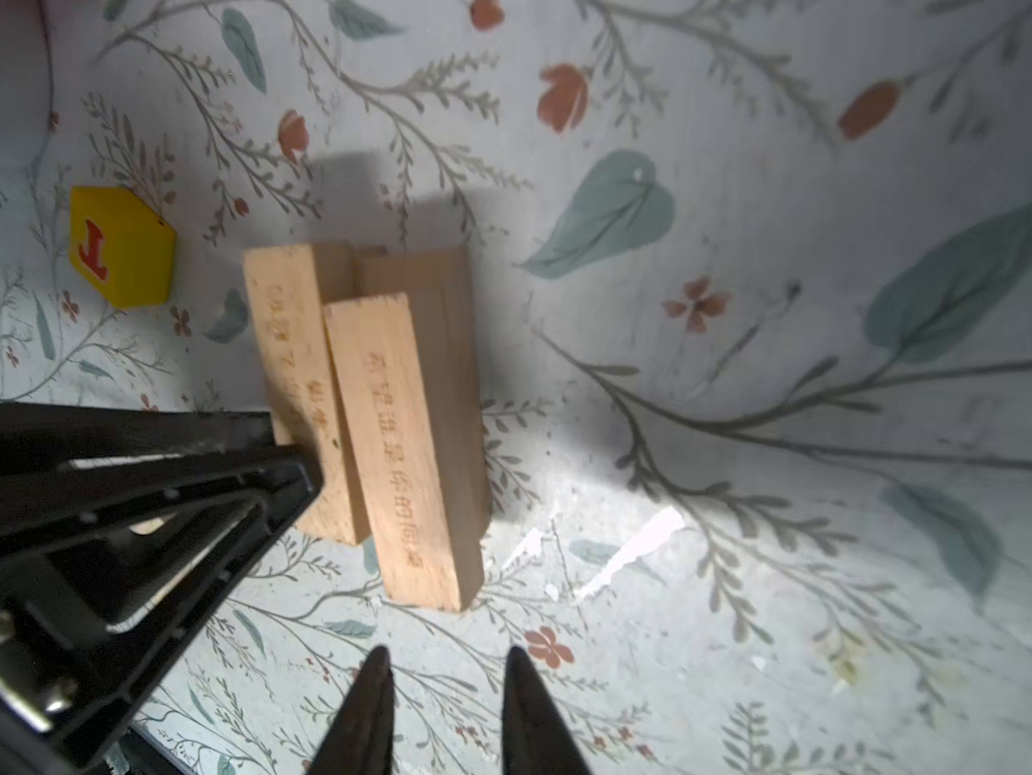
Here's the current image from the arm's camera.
Teleop here, how wide is the yellow cube at 122,240 so I can set the jaws in cm?
3.6 cm.
How much distance separates the camera from the yellow cube at 122,240 in cm?
15.6 cm.
